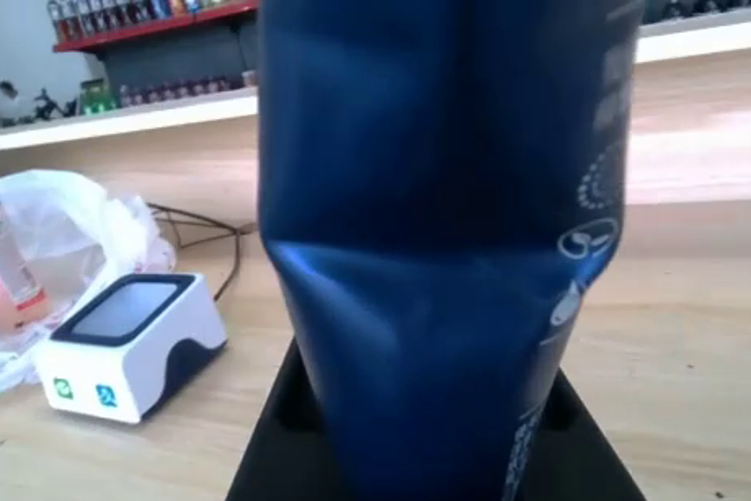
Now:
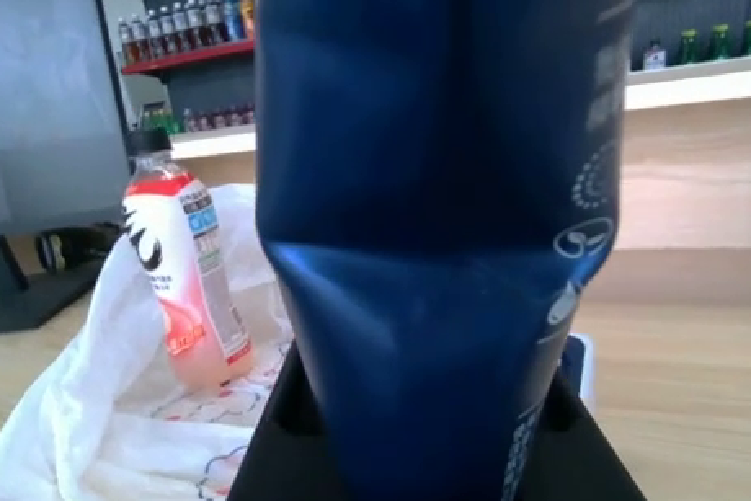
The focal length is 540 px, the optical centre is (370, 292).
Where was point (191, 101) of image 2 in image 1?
[128, 78]
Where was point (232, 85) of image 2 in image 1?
[166, 62]
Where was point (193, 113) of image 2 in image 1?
[129, 90]
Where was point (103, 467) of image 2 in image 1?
out of view
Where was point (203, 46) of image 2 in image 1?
[131, 23]
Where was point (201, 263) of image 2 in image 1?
out of view
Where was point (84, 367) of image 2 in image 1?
out of view
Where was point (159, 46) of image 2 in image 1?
[88, 23]
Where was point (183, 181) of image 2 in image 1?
out of view
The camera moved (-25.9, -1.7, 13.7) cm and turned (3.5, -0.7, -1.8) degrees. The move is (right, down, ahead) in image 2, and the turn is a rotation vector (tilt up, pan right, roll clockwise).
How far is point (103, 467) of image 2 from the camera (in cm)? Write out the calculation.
In image 1: out of view, so can't triangulate
Depth ≈ 35.0 cm
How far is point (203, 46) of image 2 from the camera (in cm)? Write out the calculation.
In image 1: (131, 23)
Lens distortion: small
Corrected for the turn = (131, 23) rotated by (-3.5, 0.7, 1.8) degrees = (153, 57)
Parallax in x = 153 - 203 = -50 px
Pixels from centre = 153 - 370 = -217 px
Depth = (focal length * move right - pixels from centre * move ahead) / parallax = (540 * (-25.9) - (-217) * 13.7) / (-50) = (-13986 - (-2972.9)) / (-50) = -11013.1 / (-50) = 220.3 cm
